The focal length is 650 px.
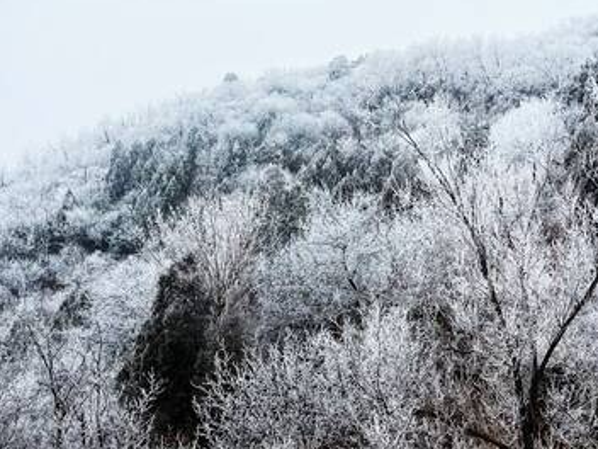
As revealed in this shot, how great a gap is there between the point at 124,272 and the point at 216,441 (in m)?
25.1

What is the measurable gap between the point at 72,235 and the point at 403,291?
1572 inches

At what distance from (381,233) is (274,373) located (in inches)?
450

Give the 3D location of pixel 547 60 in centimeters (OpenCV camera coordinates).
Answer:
(2526, -1664, 6418)

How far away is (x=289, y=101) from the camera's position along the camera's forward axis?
7705 cm

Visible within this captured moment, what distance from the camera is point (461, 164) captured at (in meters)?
13.0

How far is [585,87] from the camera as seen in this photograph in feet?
114

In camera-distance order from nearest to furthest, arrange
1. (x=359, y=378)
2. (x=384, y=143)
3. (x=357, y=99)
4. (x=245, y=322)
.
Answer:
(x=359, y=378) < (x=245, y=322) < (x=384, y=143) < (x=357, y=99)

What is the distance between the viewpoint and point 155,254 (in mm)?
34003

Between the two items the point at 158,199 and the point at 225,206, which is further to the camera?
the point at 158,199

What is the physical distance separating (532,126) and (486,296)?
26.6m

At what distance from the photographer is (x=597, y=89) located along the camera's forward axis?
22.1 metres

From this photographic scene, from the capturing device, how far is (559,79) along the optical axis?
2082 inches

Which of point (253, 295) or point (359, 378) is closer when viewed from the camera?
point (359, 378)

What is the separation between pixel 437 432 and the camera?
14.2 m

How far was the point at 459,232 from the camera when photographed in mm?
11922

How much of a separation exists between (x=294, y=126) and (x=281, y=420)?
5079 centimetres

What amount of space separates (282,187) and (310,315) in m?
13.9

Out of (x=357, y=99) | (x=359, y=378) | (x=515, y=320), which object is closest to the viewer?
(x=515, y=320)

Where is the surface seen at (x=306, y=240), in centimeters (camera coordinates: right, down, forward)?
(40, 74, 3058)

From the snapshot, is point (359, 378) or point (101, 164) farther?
point (101, 164)

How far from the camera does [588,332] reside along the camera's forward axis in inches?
634

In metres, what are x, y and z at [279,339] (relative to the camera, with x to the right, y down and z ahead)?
(-0.67, 4.13, 23.88)
